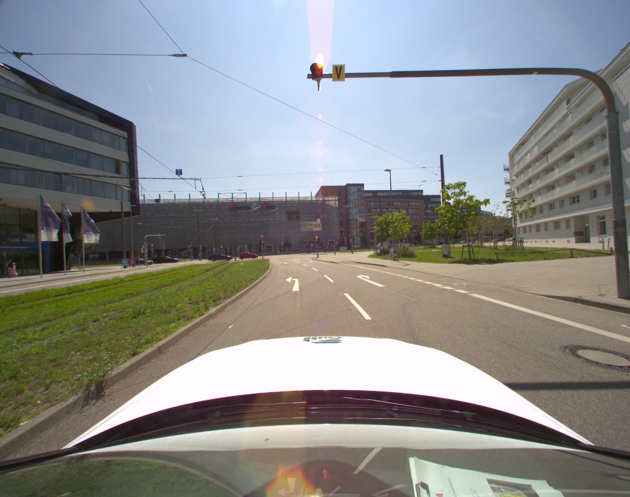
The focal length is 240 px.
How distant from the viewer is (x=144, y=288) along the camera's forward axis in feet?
35.0

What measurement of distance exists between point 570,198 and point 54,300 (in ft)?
168

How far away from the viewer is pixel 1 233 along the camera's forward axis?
90.4ft

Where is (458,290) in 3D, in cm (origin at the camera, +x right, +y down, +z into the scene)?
(451, 140, 765)

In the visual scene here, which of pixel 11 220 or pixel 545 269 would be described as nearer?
pixel 545 269

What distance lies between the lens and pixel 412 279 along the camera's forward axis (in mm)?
10691

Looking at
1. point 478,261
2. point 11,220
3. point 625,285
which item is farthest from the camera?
point 11,220

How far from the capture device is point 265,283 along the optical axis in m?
11.3

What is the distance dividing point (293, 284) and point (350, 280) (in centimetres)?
265

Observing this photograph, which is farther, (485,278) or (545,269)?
(545,269)

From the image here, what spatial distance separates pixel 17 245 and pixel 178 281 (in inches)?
1181

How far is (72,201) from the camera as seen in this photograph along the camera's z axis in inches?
1162

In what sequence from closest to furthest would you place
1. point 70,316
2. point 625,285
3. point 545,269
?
point 70,316, point 625,285, point 545,269

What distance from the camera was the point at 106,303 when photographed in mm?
7683

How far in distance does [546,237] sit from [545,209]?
531 cm

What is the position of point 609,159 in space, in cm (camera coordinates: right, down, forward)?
(672, -201, 545)

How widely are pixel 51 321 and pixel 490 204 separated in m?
22.6

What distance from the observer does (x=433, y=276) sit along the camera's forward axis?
11.4 metres

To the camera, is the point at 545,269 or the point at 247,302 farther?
the point at 545,269

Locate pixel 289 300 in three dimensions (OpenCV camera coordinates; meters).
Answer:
(-0.94, 1.63, 7.28)

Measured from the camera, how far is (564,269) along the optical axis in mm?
9785

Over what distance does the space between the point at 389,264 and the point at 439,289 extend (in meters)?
11.2

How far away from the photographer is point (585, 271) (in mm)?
8981
